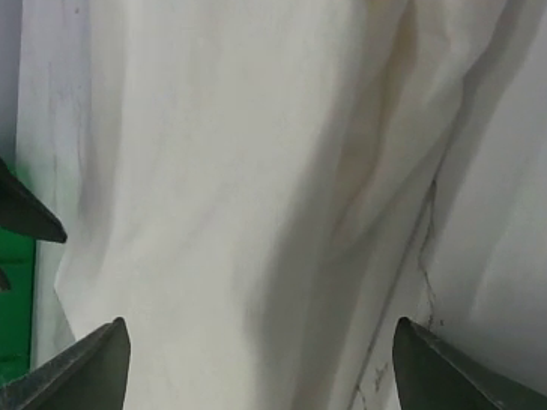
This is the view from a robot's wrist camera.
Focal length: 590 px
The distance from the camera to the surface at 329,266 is 18.1 centimeters.
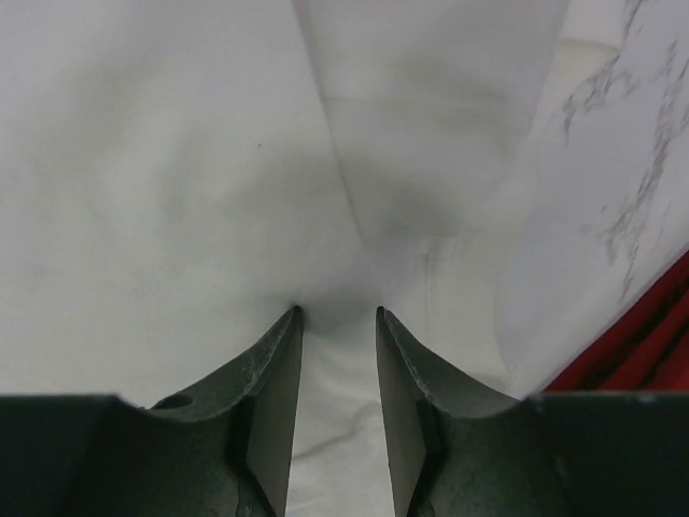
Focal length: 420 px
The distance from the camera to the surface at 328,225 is 14.4 centimeters.
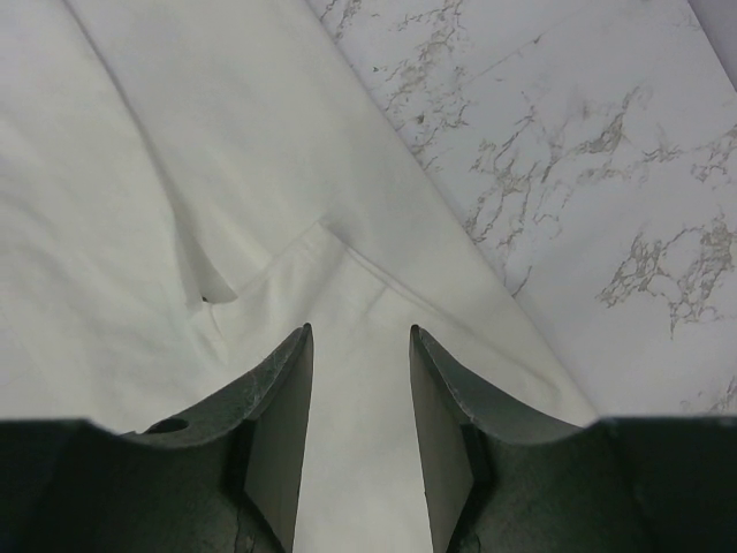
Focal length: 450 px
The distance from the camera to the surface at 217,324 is 25.2 centimeters.
